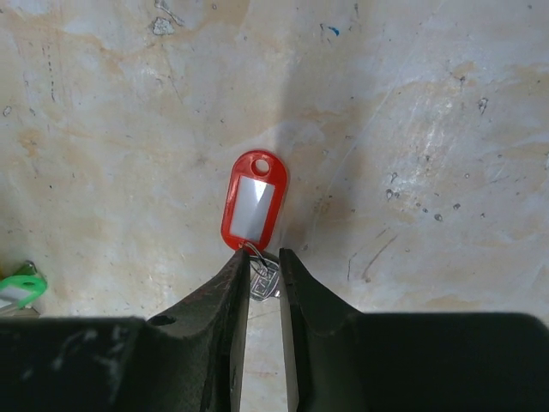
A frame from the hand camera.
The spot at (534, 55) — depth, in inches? Roughly 3.9in from the viewpoint.
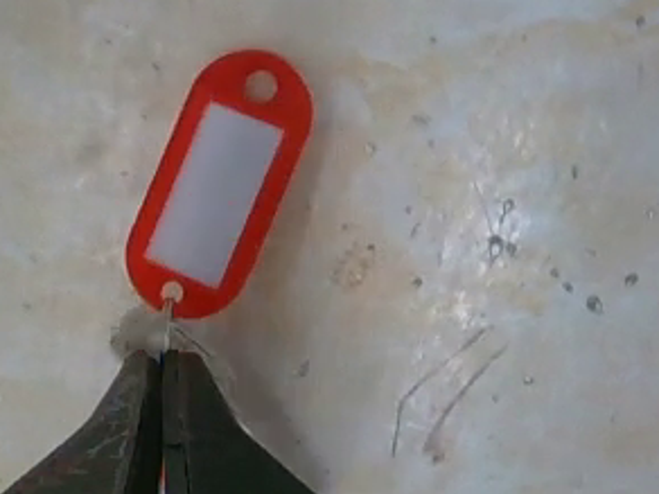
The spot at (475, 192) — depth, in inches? Roughly 6.5in from the viewpoint.
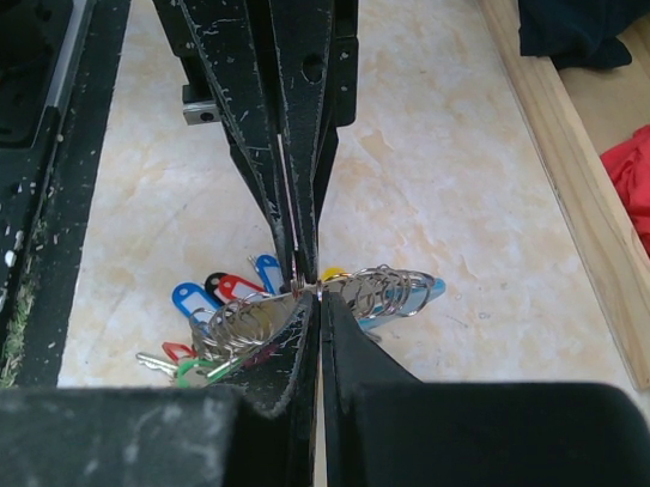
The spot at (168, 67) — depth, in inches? Roughly 17.8in from the viewpoint.
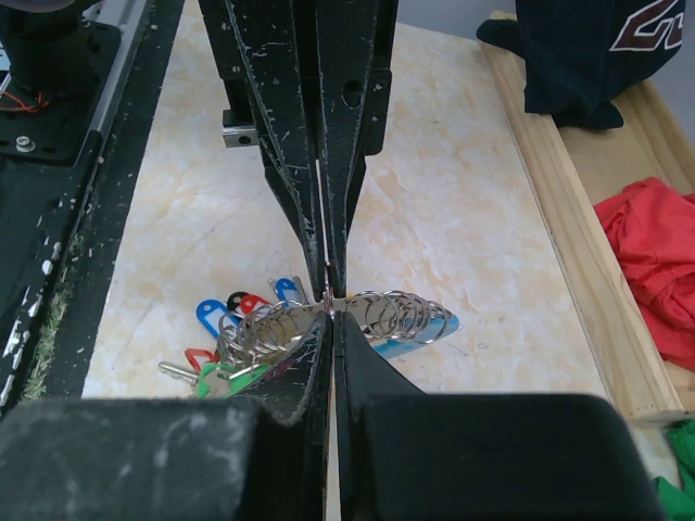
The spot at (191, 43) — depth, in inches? Roughly 19.3in from the viewpoint.
